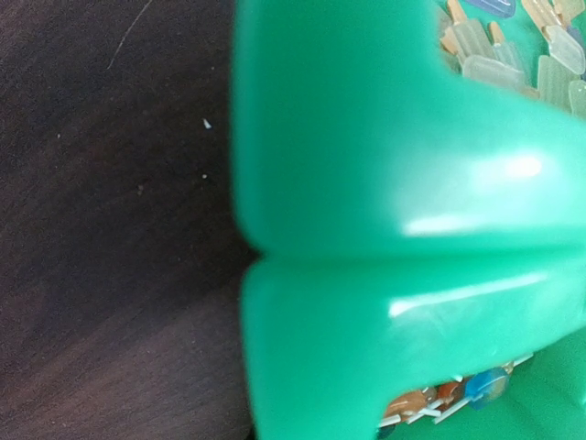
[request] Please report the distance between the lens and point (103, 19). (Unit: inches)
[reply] Point (103, 19) has a depth from the camera of 3.8 inches.
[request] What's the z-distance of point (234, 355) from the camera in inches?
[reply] In camera coordinates, point (234, 355) has a depth of 5.5 inches.
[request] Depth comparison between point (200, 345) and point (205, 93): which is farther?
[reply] For point (200, 345) versus point (205, 93), the deeper object is point (200, 345).
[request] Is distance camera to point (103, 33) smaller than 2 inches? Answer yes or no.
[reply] No.
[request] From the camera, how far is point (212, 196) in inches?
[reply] The photo places point (212, 196) at a depth of 4.9 inches.
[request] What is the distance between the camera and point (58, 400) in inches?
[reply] The estimated depth of point (58, 400) from the camera is 5.0 inches.
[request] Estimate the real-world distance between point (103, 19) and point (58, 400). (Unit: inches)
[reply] The segment joining point (103, 19) and point (58, 400) has a length of 8.3 inches.
